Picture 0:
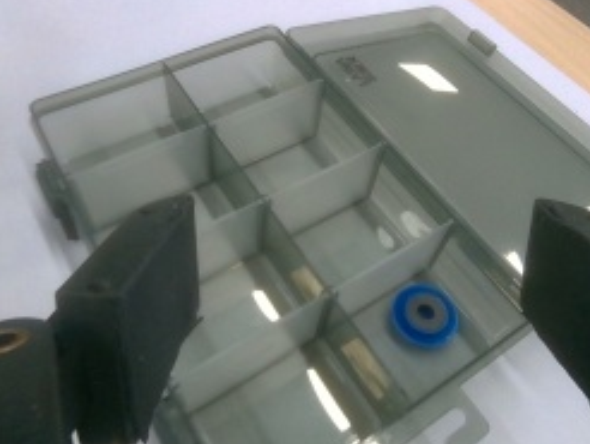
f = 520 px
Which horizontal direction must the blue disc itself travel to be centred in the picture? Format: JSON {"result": "left"}
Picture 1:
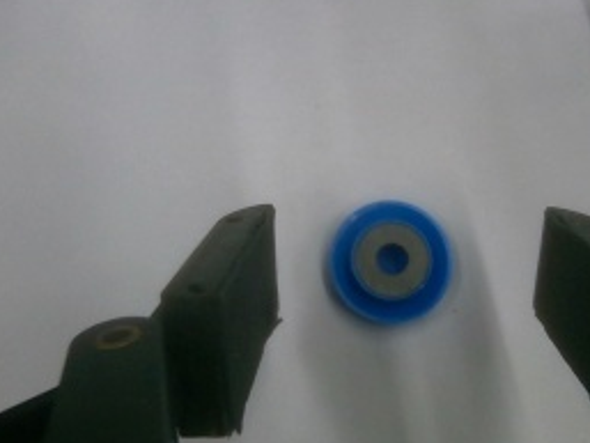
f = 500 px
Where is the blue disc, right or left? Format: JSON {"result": "right"}
